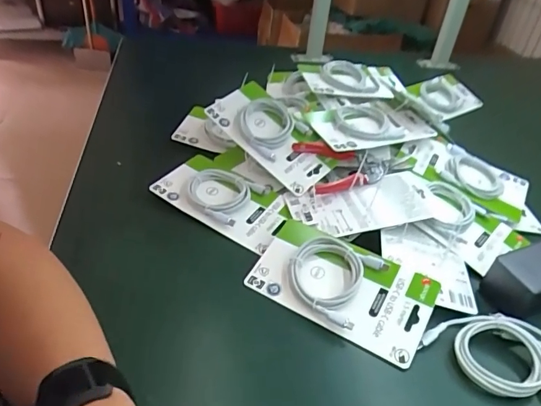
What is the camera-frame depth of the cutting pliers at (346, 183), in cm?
59.3
